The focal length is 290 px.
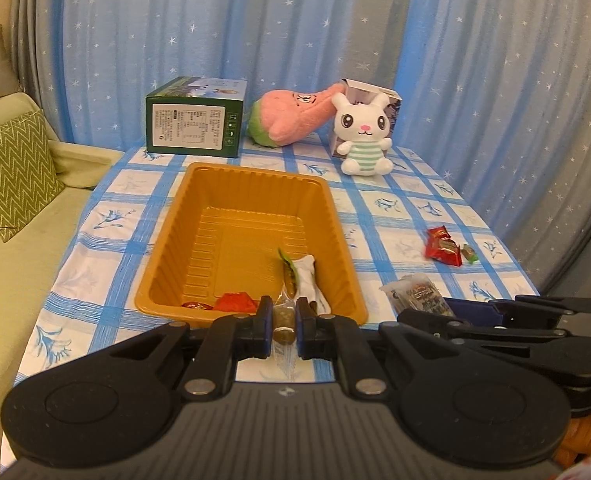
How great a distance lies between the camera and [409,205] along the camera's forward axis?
22.39 inches

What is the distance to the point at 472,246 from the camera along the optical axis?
50.7 cm

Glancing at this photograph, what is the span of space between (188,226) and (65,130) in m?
1.18

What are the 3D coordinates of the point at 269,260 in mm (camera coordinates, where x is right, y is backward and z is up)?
(-35, -386, -28)

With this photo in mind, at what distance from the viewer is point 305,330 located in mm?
100

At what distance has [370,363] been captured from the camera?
0.07 m

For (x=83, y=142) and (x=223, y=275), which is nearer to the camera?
(x=223, y=275)

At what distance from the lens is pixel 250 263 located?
1.234 ft

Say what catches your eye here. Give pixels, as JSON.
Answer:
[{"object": "clear sweet", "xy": [284, 324]}]

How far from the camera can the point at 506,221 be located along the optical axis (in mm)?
993

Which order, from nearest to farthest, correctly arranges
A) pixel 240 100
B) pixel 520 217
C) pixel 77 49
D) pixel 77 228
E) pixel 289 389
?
pixel 289 389, pixel 77 228, pixel 240 100, pixel 77 49, pixel 520 217

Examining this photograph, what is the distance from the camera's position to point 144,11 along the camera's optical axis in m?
0.66

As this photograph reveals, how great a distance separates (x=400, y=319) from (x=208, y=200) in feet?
1.14

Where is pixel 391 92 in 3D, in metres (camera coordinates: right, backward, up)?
(0.235, -0.618, 0.355)

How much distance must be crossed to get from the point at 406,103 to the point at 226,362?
3.135 ft

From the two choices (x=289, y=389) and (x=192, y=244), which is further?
(x=192, y=244)

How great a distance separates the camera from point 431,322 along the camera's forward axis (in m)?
0.16

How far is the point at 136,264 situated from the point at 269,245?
0.18m
